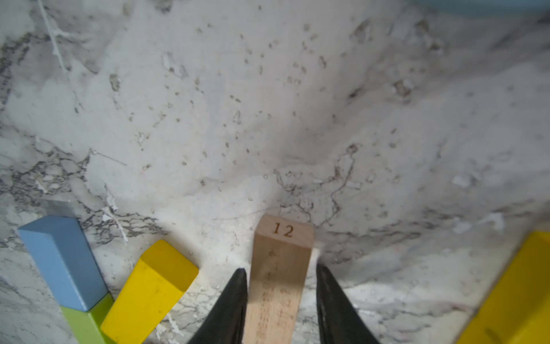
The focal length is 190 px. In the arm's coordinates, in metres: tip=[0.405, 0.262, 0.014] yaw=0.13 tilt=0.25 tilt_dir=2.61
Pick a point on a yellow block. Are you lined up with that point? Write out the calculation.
Yellow block: pixel (163, 275)
Spot straight below the gripper: (277, 280)
Gap right in the image ≈ -0.061 m
Gap up in the image ≈ -0.003 m
Image right, in the arm's axes = (cos(yaw), sin(yaw)) = (cos(0.13), sin(0.13)) = (0.992, 0.130)
Image up, in the arm's axes = (-sin(yaw), cos(yaw)) = (-0.130, 0.992)
Move = gap right × image right + gap up × image up = -0.061 × (0.992, 0.130) + (-0.003) × (-0.130, 0.992) = (-0.060, -0.011) m
New position = tip + move = (0.405, 0.262) + (-0.060, -0.011) = (0.345, 0.251) m
Distance to move = √((-0.060)² + (-0.011)²) = 0.061 m
Lined up (within 0.02 m)? 0.061 ≥ 0.02, so no
